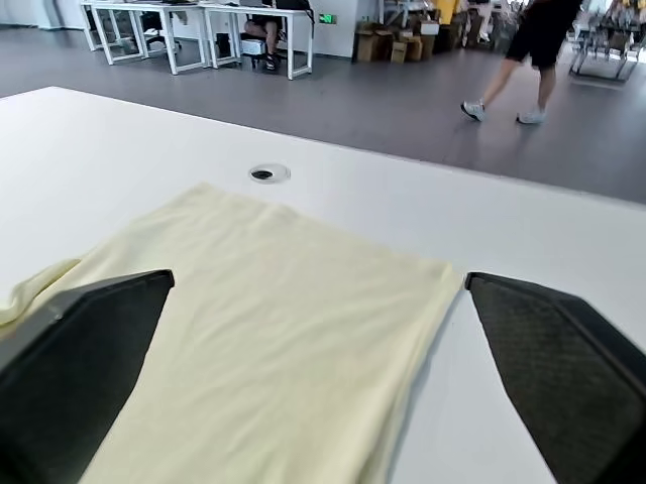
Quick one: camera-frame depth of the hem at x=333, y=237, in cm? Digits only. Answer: 31.8
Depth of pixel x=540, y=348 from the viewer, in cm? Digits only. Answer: 6.7
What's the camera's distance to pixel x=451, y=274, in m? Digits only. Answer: 0.278
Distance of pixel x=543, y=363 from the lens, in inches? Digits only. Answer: 2.6
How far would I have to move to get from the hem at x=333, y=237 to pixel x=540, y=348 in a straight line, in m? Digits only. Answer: 0.257
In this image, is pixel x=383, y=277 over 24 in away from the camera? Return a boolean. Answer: false
